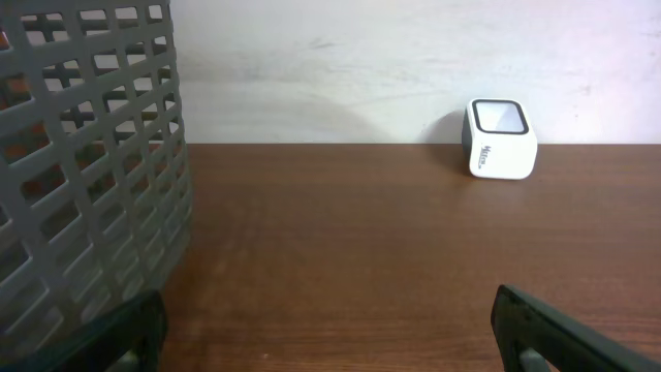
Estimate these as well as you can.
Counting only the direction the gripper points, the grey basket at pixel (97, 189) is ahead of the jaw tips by 12.0 centimeters.
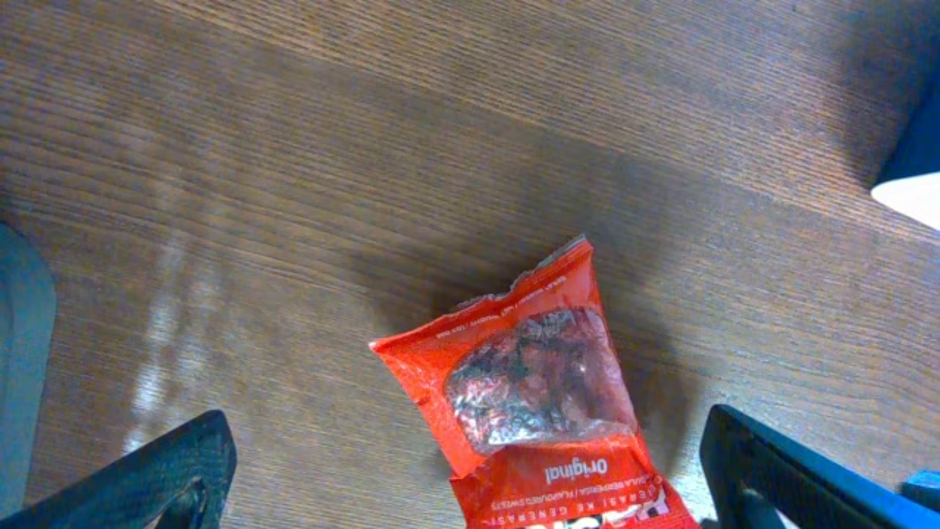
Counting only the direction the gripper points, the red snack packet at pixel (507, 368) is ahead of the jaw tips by 10.1 centimeters.
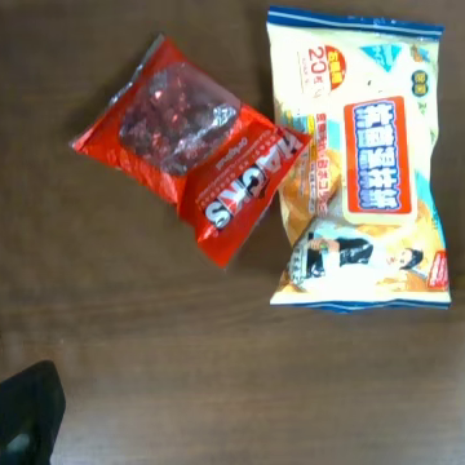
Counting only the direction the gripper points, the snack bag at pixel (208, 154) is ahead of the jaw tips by 23.4 centimeters.
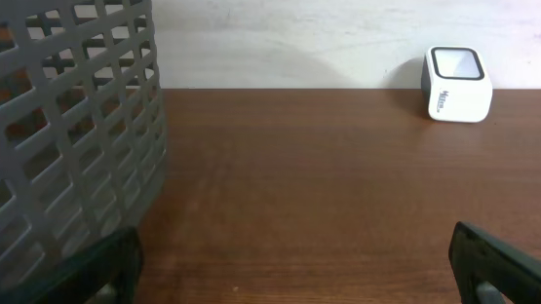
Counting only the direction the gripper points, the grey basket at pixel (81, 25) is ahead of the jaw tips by 14.2 centimeters.
